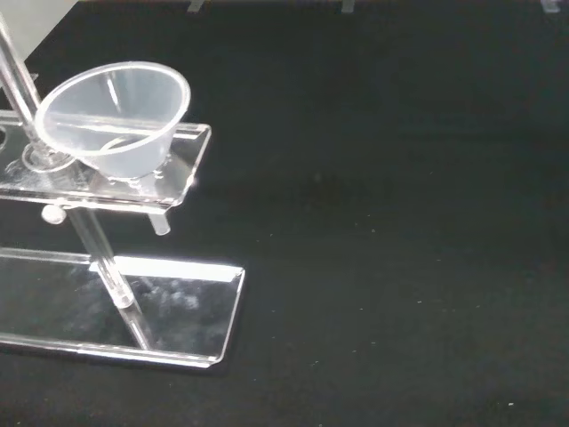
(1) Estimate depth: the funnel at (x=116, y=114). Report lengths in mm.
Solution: About 345 mm from the camera.
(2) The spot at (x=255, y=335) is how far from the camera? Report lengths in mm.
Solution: It's roughly 447 mm from the lens.
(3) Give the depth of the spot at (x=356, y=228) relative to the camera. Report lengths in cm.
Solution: Somewhere near 52.1 cm.
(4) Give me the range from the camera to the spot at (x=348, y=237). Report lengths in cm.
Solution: About 51.4 cm.
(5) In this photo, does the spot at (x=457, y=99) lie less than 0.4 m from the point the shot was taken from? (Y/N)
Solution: N
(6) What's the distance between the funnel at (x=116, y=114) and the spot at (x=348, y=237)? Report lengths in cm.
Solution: It's about 25.2 cm.
